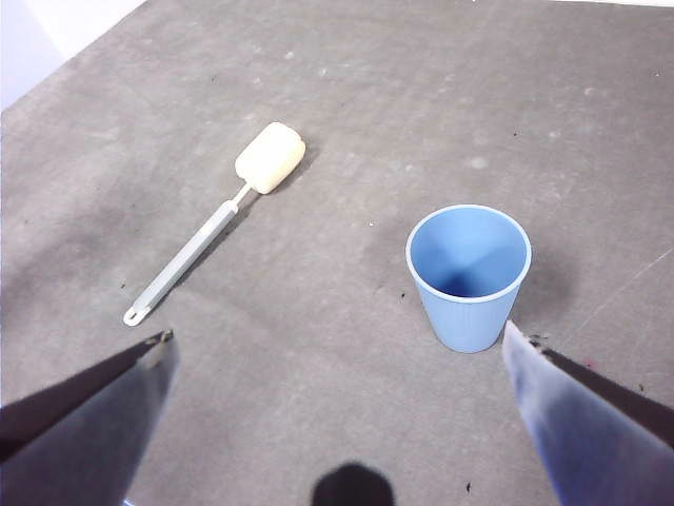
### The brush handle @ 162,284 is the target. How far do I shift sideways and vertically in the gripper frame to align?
7.4 inches left; 5.4 inches down

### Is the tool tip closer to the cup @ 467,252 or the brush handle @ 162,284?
The cup

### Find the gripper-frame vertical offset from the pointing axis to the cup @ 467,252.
2.5 inches down

